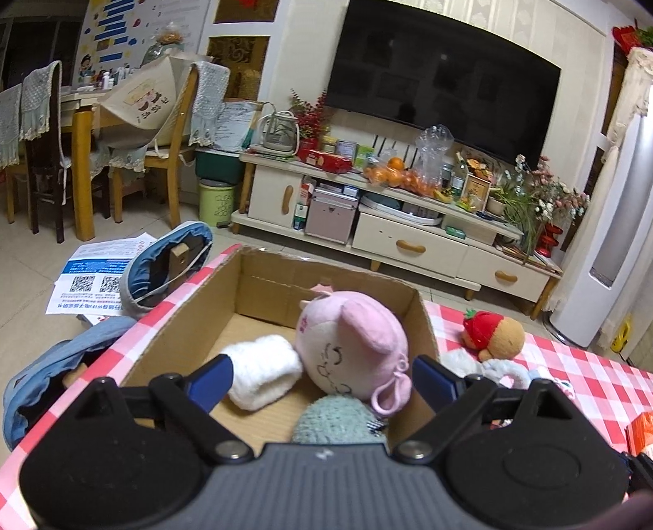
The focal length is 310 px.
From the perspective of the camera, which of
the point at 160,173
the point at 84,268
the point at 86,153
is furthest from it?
the point at 160,173

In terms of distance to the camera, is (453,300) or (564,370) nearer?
(564,370)

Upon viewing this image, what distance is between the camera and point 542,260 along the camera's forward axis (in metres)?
1.300

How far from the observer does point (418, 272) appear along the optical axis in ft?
4.540

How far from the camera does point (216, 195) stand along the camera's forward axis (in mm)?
1437

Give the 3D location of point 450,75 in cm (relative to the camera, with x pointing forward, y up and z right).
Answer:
(120.2, 92.4, 59.3)

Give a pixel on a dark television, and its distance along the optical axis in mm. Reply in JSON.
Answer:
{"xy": [443, 103], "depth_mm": 1270}

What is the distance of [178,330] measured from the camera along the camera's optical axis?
213 millimetres

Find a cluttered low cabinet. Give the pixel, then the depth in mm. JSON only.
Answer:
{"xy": [409, 244], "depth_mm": 1332}

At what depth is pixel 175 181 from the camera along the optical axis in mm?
1292

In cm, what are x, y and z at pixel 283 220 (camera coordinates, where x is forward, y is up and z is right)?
(142.2, 20.9, -20.0)

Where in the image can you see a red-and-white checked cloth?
(597, 377)

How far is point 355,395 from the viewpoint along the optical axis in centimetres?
24.3

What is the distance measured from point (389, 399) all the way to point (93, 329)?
12.10 inches

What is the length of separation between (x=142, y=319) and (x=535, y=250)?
67.55 inches

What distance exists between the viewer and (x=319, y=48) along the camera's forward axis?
1.308 m

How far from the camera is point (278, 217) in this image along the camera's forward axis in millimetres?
1421

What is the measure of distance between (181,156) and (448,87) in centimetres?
131.2

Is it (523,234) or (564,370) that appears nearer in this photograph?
(564,370)

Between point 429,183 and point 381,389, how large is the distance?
1213 millimetres
